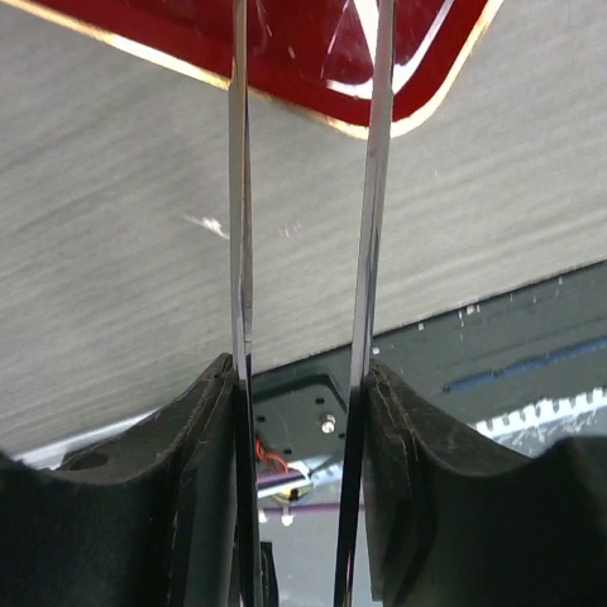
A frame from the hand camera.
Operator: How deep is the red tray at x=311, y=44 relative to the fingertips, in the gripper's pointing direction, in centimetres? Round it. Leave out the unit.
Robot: 11
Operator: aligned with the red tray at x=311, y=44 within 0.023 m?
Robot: No.
